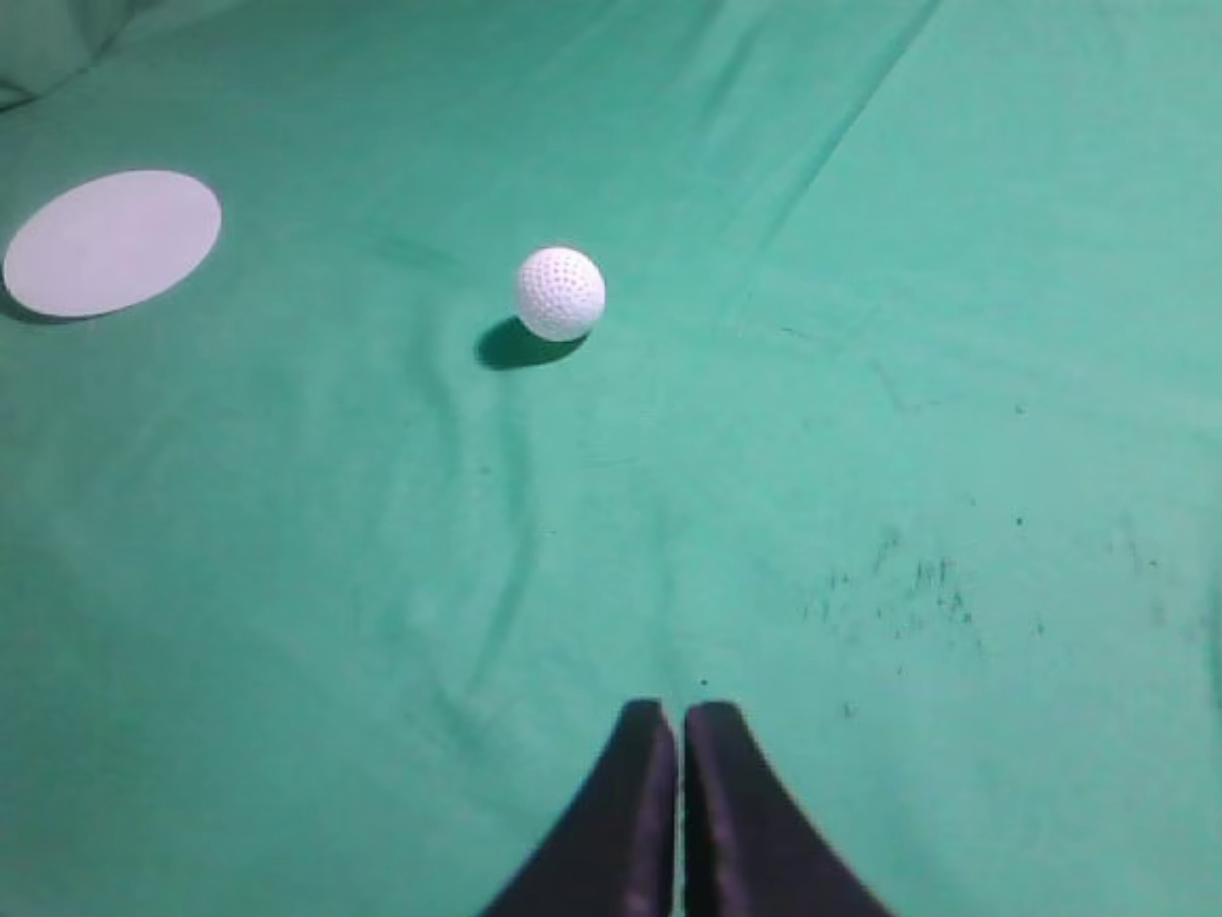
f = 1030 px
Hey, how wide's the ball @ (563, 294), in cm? Approx. 3.8 cm
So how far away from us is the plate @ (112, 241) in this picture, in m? Approx. 0.580 m
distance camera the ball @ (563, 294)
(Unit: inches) Approx. 17.2 in
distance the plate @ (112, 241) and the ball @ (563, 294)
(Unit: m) Approx. 0.307 m
